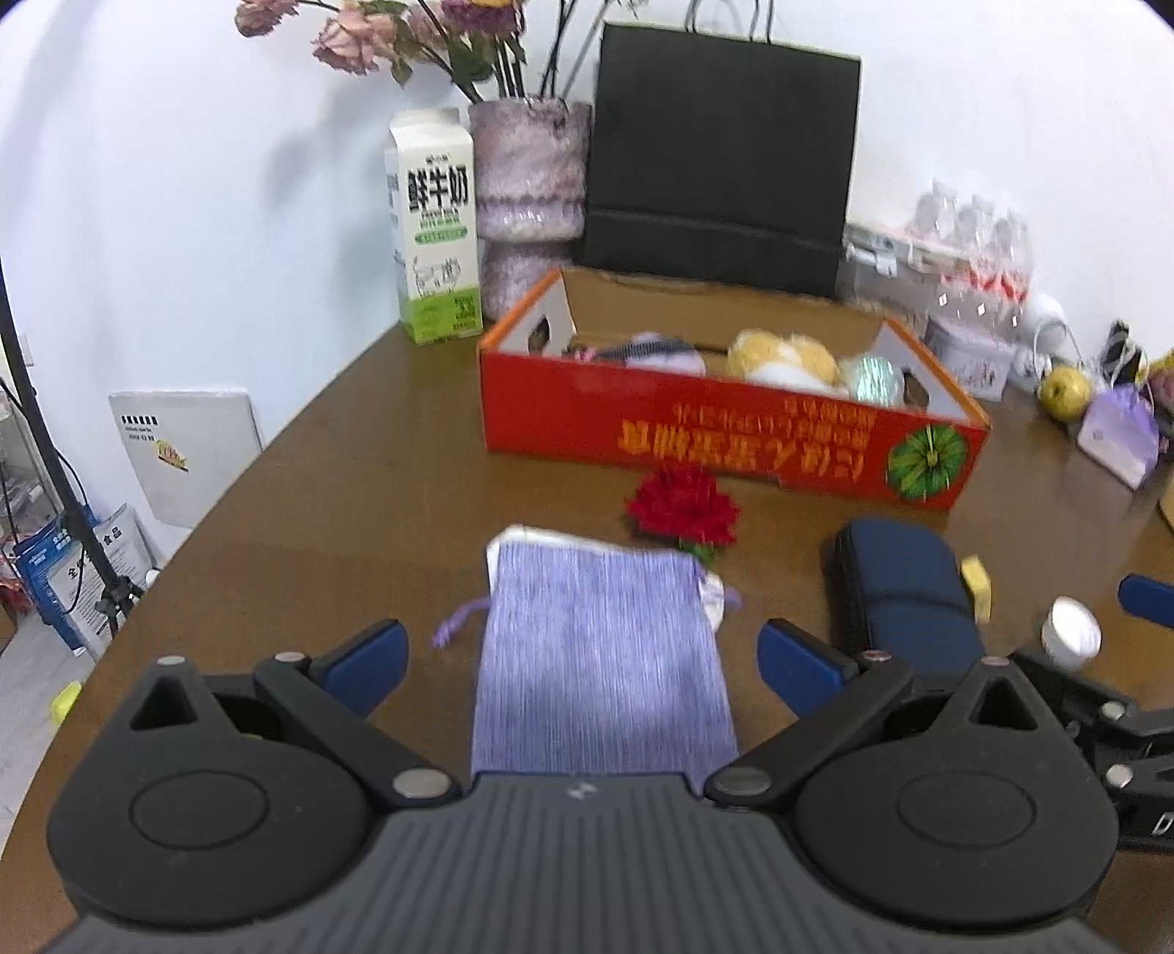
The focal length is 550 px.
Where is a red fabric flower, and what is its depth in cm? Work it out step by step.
Position in the image: (683, 511)
Endpoints: (636, 489), (735, 526)
Span in the image = √((735 − 636)² + (526 − 489)²) = 106 px
Physical span ≈ 5.4 cm
Distance from the camera = focal length × physical span / span in the image = 550 × 5.4 / 106 = 28.0 cm
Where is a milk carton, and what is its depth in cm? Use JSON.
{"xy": [437, 228], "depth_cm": 44.9}
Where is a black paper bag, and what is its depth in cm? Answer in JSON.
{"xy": [723, 155], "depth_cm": 42.5}
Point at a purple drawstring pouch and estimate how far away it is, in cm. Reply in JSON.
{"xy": [602, 654], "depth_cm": 20.1}
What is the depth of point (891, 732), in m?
0.08
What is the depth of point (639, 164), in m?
0.44
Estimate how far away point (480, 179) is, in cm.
45.2
